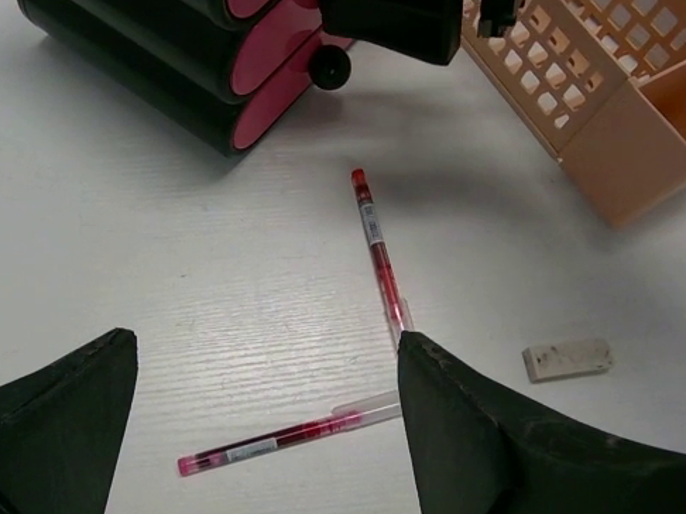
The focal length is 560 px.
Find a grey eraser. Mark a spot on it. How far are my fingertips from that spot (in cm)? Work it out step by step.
Where the fingertips would meet: pixel (264, 343), depth ≈ 14.9 cm
Grey eraser: pixel (572, 359), depth ≈ 35.4 cm
Forward = object depth − fingertip depth = 35.4 − 14.9 = 20.5 cm
Right of the fingertips ≈ 19.0 cm
Down from the fingertips ≈ 3.4 cm
Total distance = √(forward² + right² + down²) = √(20.5² + 19.0² + 3.4²) = 28.2 cm
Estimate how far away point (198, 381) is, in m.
0.344
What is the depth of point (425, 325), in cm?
36.5
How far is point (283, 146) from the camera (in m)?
0.406
